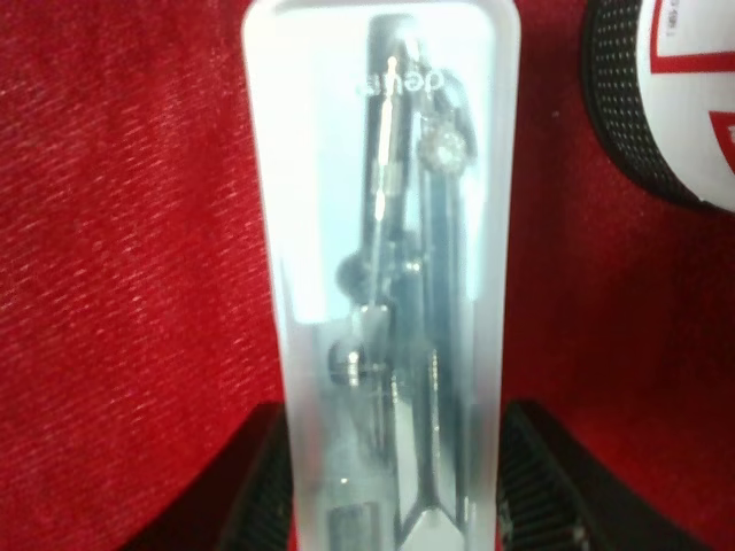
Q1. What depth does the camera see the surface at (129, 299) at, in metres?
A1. 0.175 metres

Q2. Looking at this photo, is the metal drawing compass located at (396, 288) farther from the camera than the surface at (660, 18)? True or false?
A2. false

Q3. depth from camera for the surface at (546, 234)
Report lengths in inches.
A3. 7.0 inches

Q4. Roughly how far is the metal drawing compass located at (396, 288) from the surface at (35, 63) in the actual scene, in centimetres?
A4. 10.7 centimetres

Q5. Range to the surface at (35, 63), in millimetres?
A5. 159 millimetres

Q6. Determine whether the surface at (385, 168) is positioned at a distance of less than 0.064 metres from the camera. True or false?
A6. false

